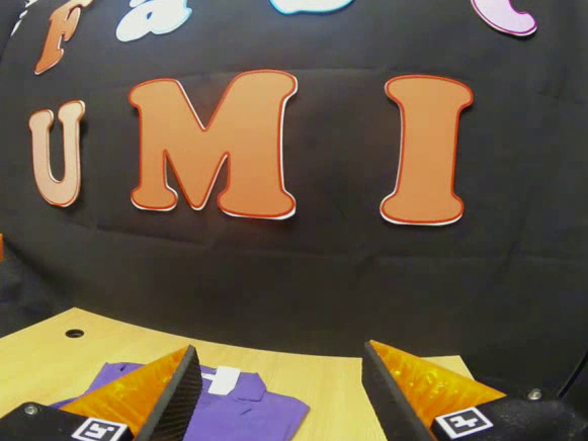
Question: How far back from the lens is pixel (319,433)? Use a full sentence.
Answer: Relative to the camera, pixel (319,433) sits at a depth of 43.1 centimetres.

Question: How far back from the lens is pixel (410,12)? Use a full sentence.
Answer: Relative to the camera, pixel (410,12) sits at a depth of 47.2 centimetres.

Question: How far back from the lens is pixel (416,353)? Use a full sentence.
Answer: Relative to the camera, pixel (416,353) sits at a depth of 67.7 centimetres.

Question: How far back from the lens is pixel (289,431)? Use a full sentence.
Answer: Relative to the camera, pixel (289,431) sits at a depth of 43.2 centimetres.

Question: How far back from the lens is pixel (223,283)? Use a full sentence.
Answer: Relative to the camera, pixel (223,283) sits at a depth of 68.9 centimetres.

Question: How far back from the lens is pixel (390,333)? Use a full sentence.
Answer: Relative to the camera, pixel (390,333) sits at a depth of 66.9 centimetres.

